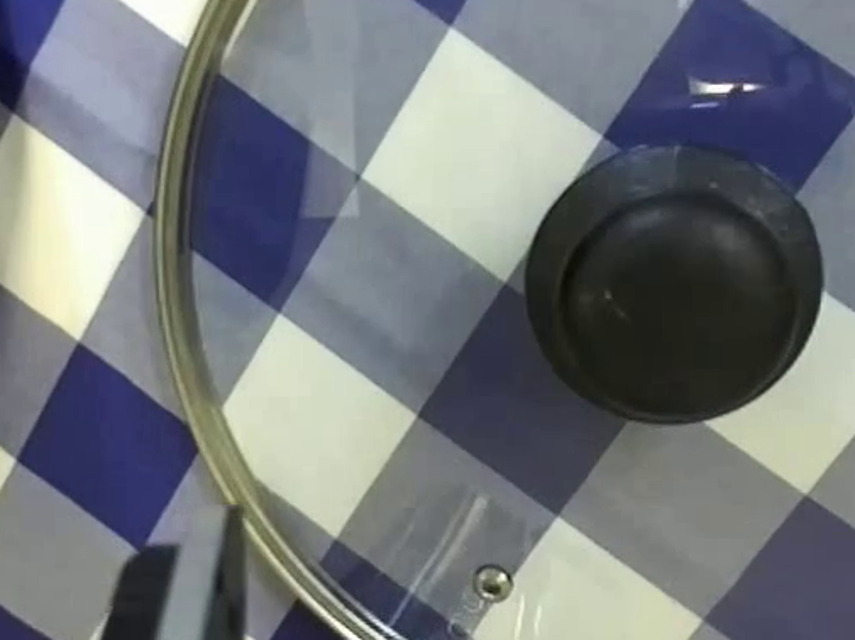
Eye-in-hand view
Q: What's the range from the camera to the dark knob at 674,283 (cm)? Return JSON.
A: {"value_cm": 24.4}
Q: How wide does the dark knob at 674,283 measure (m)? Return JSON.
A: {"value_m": 0.060}
